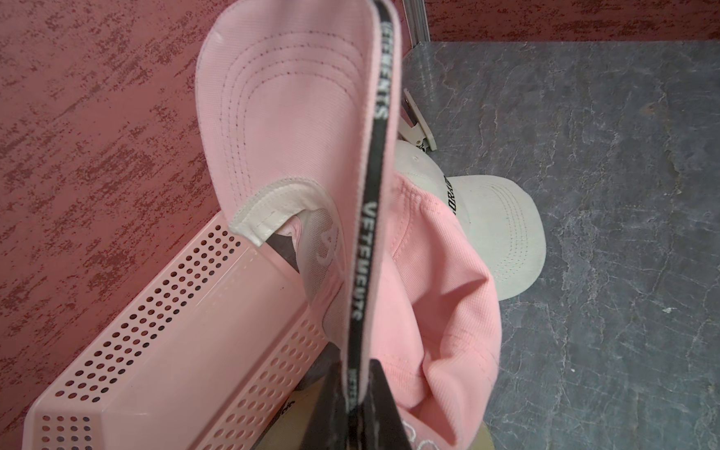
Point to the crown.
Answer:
[444, 298]

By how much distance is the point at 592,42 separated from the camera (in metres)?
0.45

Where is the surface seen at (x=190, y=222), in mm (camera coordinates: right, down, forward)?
(-291, -5, 470)

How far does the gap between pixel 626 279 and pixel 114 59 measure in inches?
24.11

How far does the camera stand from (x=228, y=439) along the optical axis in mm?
272

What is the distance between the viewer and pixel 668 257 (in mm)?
269

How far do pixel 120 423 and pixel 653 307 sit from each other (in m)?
0.64

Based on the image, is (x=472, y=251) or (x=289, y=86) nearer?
(x=289, y=86)

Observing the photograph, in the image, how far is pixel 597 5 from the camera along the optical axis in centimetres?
45.9

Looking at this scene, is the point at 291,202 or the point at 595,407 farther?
the point at 595,407

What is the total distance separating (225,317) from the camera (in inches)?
16.39

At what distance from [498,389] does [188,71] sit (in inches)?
20.84

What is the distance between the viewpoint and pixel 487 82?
0.49 metres

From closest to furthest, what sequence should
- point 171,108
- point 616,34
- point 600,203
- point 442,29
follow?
point 600,203
point 171,108
point 616,34
point 442,29

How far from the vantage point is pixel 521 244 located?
30.5 cm

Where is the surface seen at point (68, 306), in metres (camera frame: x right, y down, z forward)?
(-0.419, 0.109, 0.391)

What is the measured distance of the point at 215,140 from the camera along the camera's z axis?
0.14 meters

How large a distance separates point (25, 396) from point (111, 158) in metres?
0.35
